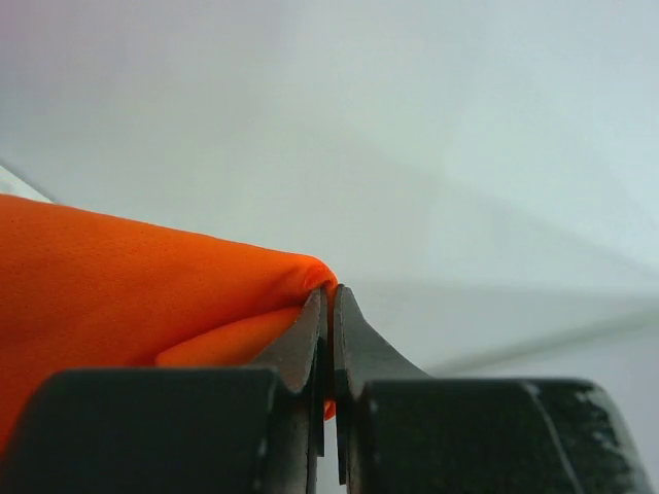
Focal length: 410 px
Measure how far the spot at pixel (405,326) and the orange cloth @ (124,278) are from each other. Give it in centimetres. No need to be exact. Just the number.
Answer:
58
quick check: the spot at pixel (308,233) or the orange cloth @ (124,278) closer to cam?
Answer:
orange cloth @ (124,278)
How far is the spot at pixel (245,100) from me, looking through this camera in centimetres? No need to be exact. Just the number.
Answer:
48
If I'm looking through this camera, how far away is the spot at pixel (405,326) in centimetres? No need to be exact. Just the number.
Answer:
68
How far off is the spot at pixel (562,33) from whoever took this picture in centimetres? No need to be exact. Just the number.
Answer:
44
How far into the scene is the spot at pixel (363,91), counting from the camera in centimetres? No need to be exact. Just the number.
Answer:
48
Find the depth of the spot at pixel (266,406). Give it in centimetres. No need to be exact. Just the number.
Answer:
3
